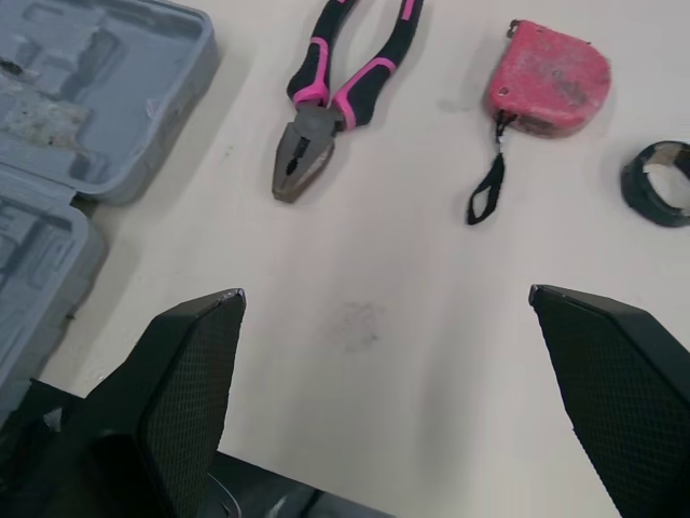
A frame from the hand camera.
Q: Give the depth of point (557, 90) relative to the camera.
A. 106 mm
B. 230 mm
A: B
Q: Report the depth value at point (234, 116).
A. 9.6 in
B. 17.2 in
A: A
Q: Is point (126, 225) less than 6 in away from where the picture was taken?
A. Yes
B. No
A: B
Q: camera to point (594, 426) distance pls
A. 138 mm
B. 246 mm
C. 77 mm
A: C
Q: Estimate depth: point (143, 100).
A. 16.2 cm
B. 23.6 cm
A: B
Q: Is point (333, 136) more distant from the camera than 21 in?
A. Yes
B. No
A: B
